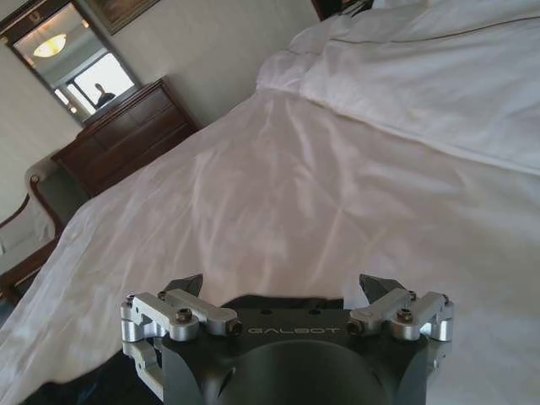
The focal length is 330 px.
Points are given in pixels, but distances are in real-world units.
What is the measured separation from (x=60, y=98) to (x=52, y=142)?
17.16 inches

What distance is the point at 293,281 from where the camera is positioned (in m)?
0.407

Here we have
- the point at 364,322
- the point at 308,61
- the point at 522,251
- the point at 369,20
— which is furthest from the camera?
the point at 308,61

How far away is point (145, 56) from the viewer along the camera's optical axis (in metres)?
2.978

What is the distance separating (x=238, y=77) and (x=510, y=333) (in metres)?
3.303

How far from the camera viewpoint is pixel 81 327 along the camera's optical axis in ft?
2.001

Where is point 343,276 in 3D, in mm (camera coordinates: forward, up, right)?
(361, -78, 84)

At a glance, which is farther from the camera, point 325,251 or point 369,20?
point 369,20

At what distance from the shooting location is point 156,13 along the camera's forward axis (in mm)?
2863

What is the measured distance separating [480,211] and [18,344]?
90.1cm

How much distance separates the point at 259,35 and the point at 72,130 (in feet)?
6.472

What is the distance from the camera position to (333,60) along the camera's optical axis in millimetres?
769

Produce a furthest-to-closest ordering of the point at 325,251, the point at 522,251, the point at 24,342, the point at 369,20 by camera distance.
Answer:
the point at 369,20
the point at 24,342
the point at 325,251
the point at 522,251

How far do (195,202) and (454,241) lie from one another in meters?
0.572

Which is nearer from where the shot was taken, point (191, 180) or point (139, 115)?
point (191, 180)

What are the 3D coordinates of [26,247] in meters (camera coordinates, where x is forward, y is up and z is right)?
(2.942, -0.385, -2.160)

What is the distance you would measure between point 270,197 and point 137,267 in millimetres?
317

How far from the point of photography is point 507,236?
28.8cm

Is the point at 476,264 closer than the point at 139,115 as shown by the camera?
Yes

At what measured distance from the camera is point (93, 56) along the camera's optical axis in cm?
285.9

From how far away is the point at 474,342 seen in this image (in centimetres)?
24.2

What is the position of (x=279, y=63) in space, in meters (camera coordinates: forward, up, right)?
(1.297, 0.557, 0.052)

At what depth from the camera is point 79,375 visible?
0.496 m
